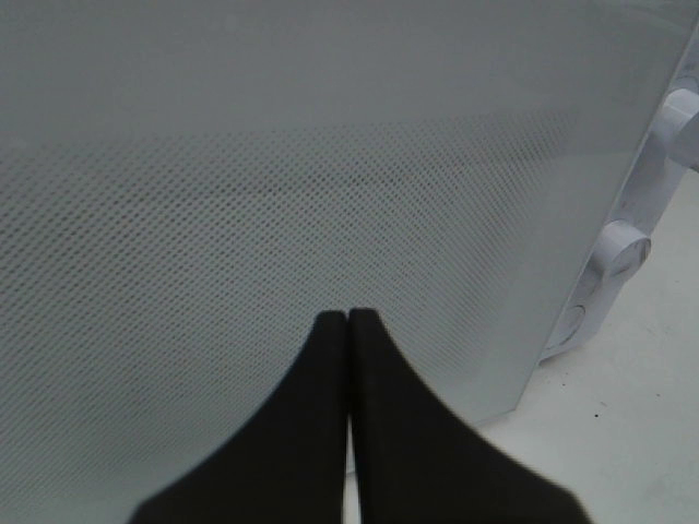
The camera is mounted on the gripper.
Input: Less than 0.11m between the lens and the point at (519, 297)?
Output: No
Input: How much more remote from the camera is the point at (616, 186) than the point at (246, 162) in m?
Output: 0.078m
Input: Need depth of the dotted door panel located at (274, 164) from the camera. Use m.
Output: 0.160m
